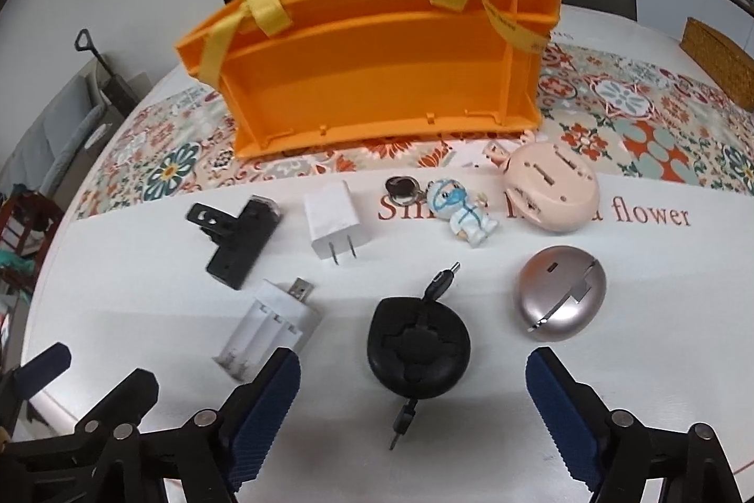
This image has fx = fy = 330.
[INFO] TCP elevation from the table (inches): 2
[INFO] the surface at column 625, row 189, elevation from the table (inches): 0
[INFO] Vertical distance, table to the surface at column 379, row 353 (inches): 1
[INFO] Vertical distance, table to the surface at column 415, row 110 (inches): 1
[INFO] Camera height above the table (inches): 7
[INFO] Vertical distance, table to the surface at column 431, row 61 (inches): 3
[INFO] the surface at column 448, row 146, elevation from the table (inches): 0
